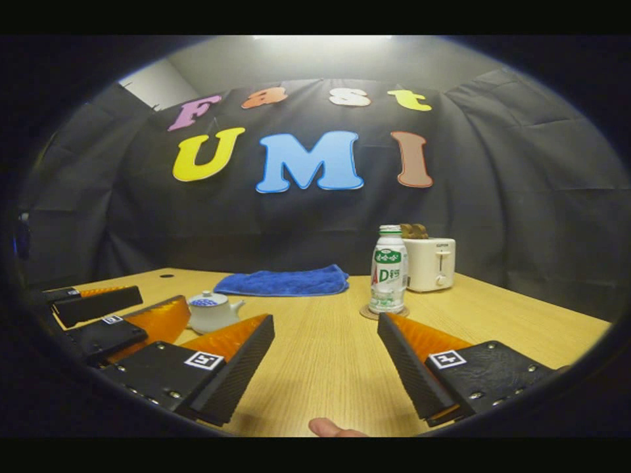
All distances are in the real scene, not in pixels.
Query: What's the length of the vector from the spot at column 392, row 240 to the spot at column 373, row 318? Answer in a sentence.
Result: The vector from the spot at column 392, row 240 to the spot at column 373, row 318 has a length of 6 in.
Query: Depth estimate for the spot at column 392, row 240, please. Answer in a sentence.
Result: Looking through the camera, the spot at column 392, row 240 is about 13 in away.
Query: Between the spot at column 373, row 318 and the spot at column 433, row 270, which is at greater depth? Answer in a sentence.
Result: Given the spot at column 373, row 318 and the spot at column 433, row 270, the farther one from the lens is the spot at column 433, row 270.
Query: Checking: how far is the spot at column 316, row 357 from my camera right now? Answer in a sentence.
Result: The camera depth at the spot at column 316, row 357 is 8 in.
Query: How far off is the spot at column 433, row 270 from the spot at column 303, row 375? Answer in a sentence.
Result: Going straight from the spot at column 303, row 375 to the spot at column 433, row 270 covers 16 in.
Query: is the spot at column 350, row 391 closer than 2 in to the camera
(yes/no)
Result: No
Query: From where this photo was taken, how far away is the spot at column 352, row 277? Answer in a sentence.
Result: Looking through the camera, the spot at column 352, row 277 is about 24 in away.
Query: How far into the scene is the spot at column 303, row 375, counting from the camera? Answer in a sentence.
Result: Measured from the camera, the spot at column 303, row 375 is 6 in away.
